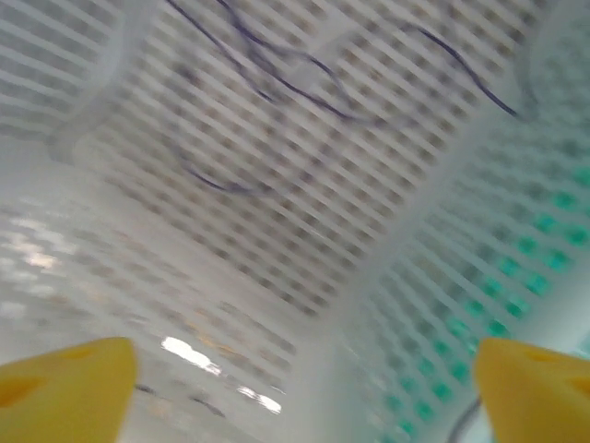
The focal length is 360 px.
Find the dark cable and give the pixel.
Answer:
(293, 89)

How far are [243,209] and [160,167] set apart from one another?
5.5 centimetres

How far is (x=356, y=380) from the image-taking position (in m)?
0.17

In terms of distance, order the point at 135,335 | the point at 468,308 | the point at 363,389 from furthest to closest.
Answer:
the point at 135,335 → the point at 363,389 → the point at 468,308

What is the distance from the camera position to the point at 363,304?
0.676 ft

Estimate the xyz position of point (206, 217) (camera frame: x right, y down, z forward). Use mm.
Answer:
(-56, -3, 216)

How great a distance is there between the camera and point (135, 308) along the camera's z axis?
0.23m

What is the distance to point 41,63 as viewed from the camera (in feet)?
0.57

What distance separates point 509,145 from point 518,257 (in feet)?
0.21

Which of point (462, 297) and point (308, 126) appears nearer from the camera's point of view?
point (462, 297)

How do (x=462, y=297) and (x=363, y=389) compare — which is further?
(x=363, y=389)

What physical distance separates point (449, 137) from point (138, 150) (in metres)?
0.18

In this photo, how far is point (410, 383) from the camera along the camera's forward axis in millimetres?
146

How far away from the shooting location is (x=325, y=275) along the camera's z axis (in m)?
0.22

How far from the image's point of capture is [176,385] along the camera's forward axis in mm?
244

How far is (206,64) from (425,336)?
0.18m

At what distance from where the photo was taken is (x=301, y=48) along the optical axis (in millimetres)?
195

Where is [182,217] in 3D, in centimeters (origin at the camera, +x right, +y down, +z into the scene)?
(-7.0, -0.3, 21.7)
